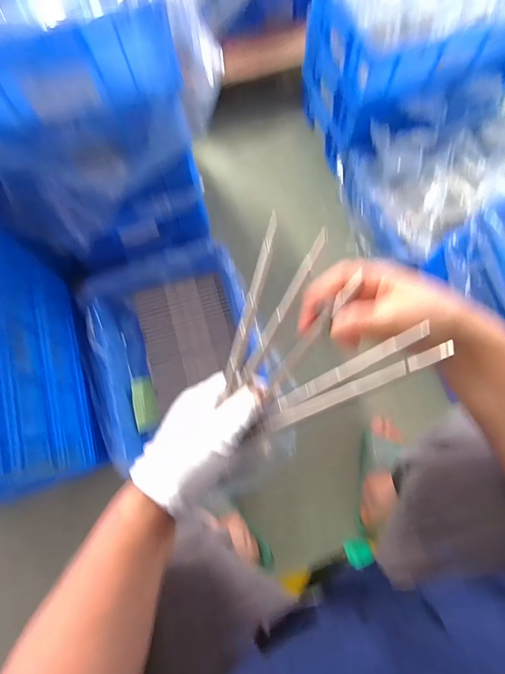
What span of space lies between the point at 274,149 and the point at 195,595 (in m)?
0.99

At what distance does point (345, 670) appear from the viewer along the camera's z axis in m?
0.21

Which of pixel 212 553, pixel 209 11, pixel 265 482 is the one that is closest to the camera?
pixel 212 553

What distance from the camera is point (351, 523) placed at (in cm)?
67.3

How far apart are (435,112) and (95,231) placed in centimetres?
72.4

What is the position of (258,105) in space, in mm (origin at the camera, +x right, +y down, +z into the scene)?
(23, -829, 1202)

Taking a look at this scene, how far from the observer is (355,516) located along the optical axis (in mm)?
676

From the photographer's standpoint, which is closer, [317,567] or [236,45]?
[317,567]

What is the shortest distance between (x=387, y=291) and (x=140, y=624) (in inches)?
12.35

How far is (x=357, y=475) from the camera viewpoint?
2.291 ft

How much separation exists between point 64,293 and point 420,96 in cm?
82.6

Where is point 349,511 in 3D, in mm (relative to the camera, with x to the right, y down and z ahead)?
(197, 354, 681)

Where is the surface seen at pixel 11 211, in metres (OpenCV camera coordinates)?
(-0.393, -0.205, 0.547)

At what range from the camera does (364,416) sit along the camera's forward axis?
0.71 meters

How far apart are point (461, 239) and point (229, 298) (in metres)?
0.44

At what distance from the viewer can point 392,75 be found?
65.3 centimetres

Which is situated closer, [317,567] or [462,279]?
[462,279]

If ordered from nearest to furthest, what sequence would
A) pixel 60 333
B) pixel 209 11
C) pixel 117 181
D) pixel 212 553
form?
pixel 212 553 < pixel 117 181 < pixel 60 333 < pixel 209 11

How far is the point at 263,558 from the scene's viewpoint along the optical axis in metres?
0.64

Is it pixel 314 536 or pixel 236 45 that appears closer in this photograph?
pixel 314 536

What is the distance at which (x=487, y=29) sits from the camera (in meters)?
0.66

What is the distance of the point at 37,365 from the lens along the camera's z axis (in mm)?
534

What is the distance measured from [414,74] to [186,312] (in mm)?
669
